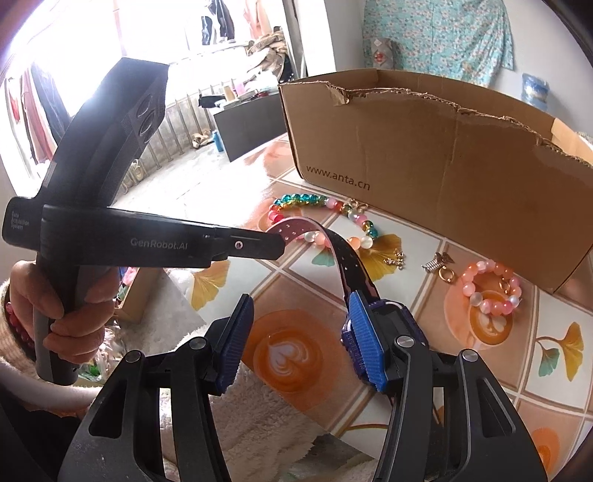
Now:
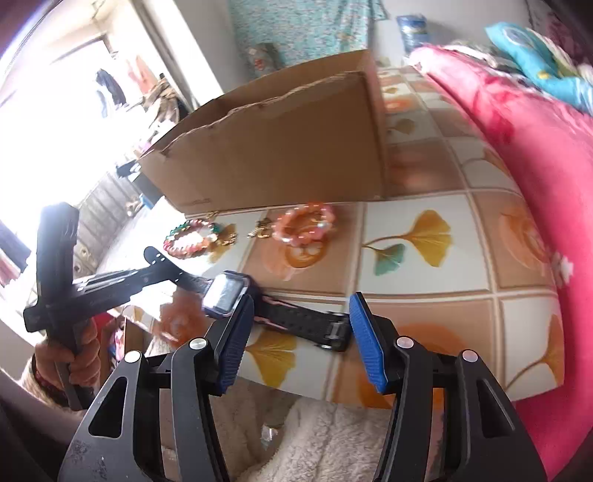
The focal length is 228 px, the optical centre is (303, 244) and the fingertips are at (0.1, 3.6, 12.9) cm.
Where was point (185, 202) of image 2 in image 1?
[321, 169]
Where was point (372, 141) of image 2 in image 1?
[588, 245]
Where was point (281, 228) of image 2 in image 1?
[470, 280]
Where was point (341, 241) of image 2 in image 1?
[521, 326]
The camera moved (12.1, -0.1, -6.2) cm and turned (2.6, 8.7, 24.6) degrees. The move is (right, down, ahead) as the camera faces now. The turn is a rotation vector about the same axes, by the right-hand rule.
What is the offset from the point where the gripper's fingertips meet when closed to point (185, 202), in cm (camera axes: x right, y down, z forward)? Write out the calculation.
In image 1: (321, 169)
Lens distortion: too large to triangulate
Depth by eye ≈ 28.7 cm
Right of the camera ≈ -16.6 cm
Down from the camera ≈ -5.9 cm
Offset = (right, down, depth) - fingertips = (-16.6, -5.9, 28.7) - (0.1, 3.6, 12.9) = (-16.7, -9.5, 15.8) cm
Between the fingers? no
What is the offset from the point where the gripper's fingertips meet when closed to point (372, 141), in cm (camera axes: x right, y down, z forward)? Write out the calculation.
In image 1: (588, 245)
Lens distortion: too large to triangulate
Depth by eye ≈ 14.7 cm
Right of the camera ≈ 5.0 cm
Down from the camera ≈ -7.4 cm
Offset = (right, down, depth) - fingertips = (5.0, -7.4, 14.7) - (0.1, 3.6, 12.9) = (4.9, -11.0, 1.8) cm
Between the fingers? no
